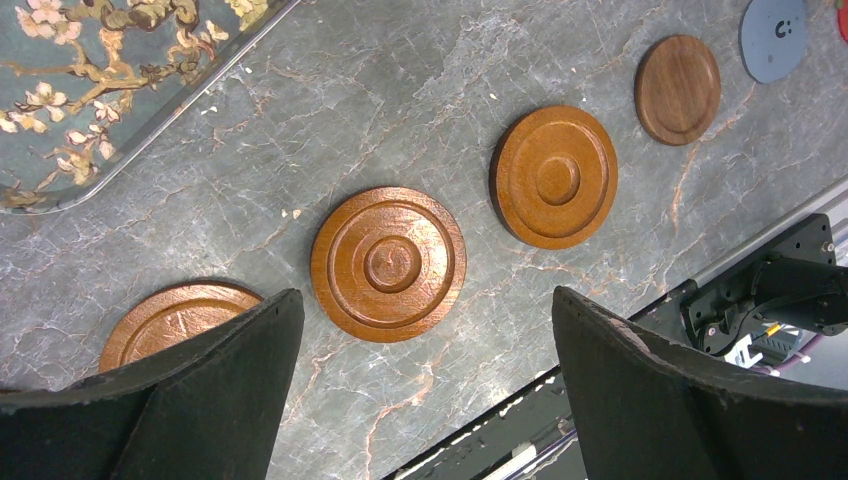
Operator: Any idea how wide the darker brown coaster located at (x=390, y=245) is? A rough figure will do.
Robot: ~11 cm
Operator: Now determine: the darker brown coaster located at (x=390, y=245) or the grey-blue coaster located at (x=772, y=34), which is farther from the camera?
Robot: the grey-blue coaster
